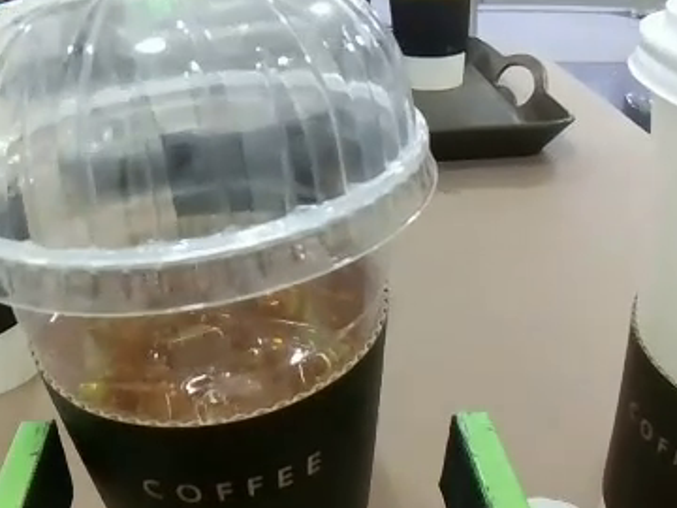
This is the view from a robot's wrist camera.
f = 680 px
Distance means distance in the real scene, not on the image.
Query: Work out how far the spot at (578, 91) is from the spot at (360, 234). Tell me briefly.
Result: Close to 58.3 centimetres.
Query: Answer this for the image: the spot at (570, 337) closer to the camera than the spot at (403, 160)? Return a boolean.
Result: false
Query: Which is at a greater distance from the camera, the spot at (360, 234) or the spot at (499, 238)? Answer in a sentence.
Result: The spot at (499, 238) is the more distant one.
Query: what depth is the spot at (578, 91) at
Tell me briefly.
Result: 61.1 centimetres or so.
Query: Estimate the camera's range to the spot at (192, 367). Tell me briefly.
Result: Estimated at 10.1 centimetres.
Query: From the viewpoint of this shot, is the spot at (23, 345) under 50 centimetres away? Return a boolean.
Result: true
